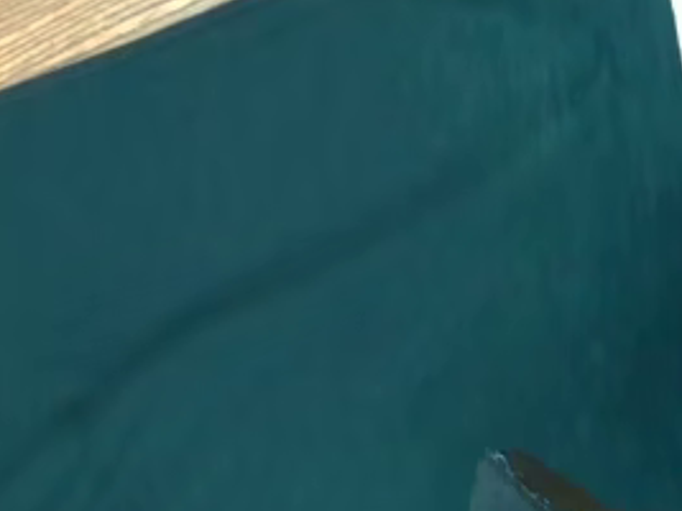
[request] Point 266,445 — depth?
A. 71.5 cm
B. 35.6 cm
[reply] B.
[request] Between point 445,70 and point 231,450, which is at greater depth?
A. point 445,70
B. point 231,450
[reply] B.
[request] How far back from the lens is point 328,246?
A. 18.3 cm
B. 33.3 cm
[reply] B.
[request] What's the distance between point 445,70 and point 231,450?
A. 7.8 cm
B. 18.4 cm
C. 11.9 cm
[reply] B.
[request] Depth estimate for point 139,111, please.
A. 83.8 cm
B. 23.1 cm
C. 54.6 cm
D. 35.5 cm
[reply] D.
